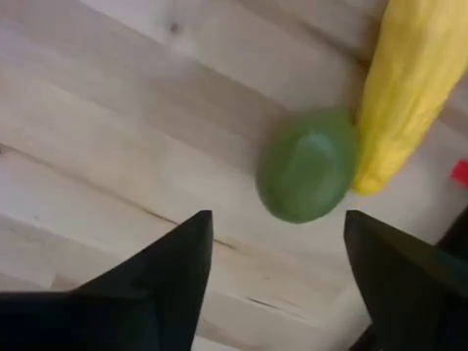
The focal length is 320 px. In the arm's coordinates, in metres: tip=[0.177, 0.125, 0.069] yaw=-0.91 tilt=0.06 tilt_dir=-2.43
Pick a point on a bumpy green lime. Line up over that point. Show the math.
Bumpy green lime: at (307, 167)
Spot straight below the gripper: (278, 171)
Offset right in the picture ≈ 0.013 m
Offset up in the picture ≈ 0.004 m
Picture right, in the arm's axes = (cos(yaw), sin(yaw)) = (cos(-0.91), sin(-0.91)) = (0.614, -0.790)
Picture up, in the arm's axes = (-sin(yaw), cos(yaw)) = (0.790, 0.614)
Move = offset right × picture right + offset up × picture up = 0.013 × (0.614, -0.790) + 0.004 × (0.790, 0.614) = (0.011, -0.008) m
Target = tip + move = (0.177, 0.125) + (0.011, -0.008) = (0.188, 0.117) m
Distance to move = √(0.011² + (-0.008)²) = 0.014 m
Already lined up (within 0.02 m)? 0.014 < 0.02, so yes
